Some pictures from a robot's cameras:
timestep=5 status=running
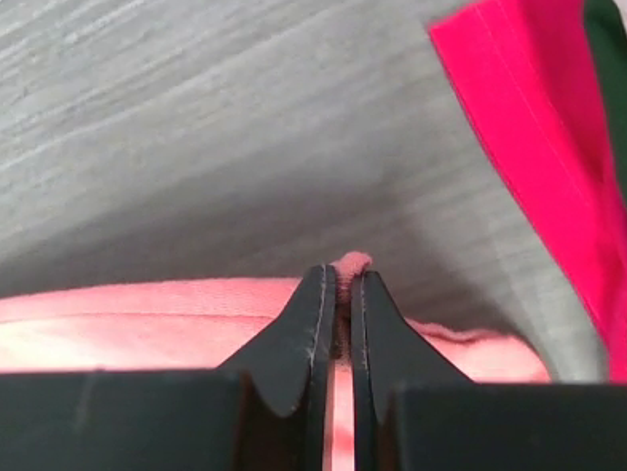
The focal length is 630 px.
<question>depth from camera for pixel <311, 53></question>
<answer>~20.6 centimeters</answer>
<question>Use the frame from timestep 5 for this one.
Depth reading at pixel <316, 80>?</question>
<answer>~20.7 centimeters</answer>
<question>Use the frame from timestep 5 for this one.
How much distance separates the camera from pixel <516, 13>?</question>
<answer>~18.1 centimeters</answer>
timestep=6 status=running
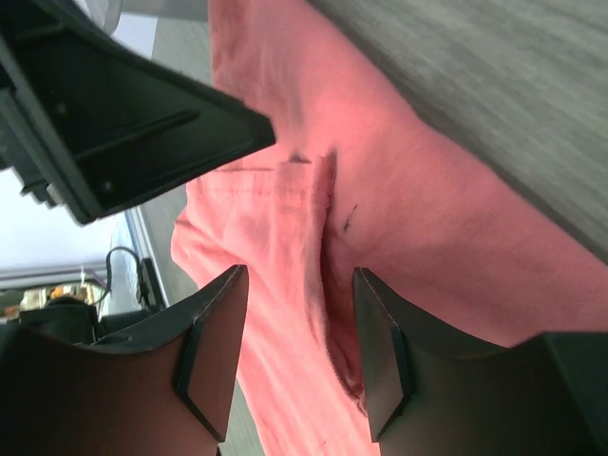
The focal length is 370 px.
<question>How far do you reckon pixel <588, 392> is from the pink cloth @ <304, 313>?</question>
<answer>~13.9 centimeters</answer>
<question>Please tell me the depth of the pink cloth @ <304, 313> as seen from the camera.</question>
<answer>~16.6 centimeters</answer>
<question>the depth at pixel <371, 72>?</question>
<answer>~14.9 centimeters</answer>
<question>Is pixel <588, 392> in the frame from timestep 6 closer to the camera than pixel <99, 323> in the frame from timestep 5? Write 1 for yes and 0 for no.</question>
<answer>1</answer>
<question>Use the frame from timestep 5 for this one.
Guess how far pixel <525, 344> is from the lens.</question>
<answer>~20.8 centimeters</answer>
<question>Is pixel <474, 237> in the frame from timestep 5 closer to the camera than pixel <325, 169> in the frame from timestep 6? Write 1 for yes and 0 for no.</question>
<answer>0</answer>
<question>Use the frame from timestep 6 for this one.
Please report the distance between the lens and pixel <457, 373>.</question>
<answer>~4.9 centimeters</answer>
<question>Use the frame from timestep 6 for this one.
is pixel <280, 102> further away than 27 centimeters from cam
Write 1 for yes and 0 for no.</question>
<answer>0</answer>
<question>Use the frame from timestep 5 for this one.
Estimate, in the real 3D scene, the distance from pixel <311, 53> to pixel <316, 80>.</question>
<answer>~0.9 centimeters</answer>
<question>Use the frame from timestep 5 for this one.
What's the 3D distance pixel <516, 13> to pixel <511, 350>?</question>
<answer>~10.9 centimeters</answer>
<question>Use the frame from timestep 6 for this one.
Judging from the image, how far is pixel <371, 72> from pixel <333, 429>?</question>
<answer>~18.3 centimeters</answer>
